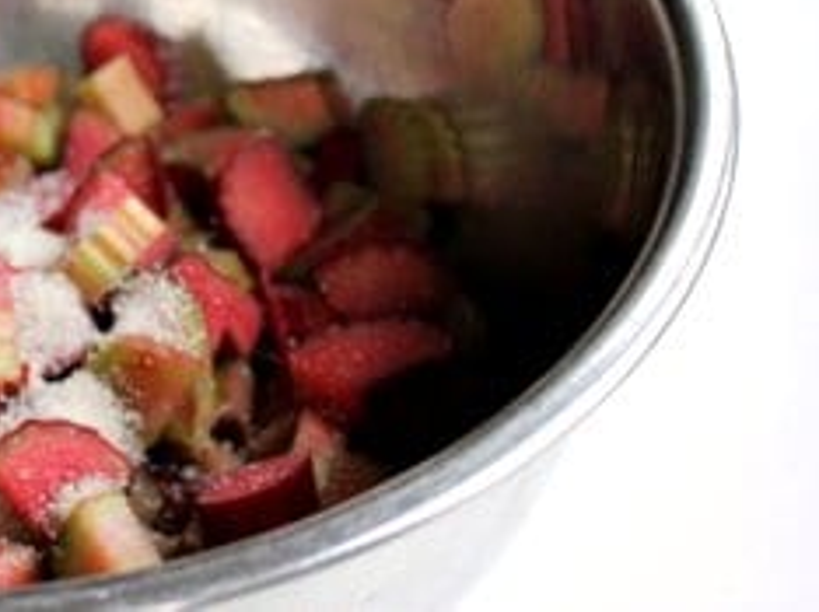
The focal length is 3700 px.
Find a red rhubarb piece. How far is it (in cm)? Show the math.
Location: (358, 361)
Edge pixels: (295, 386), (442, 330)
Size in pixels = √((442 - 295)² + (386 - 330)²) = 157 px
Physical size ≈ 2.6 cm
Distance = focal length · physical size / size in pixels = 3700 · 2.6 / 157 = 61.3 cm
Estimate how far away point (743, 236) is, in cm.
62.0
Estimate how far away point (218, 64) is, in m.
0.678
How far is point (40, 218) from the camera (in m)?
0.648
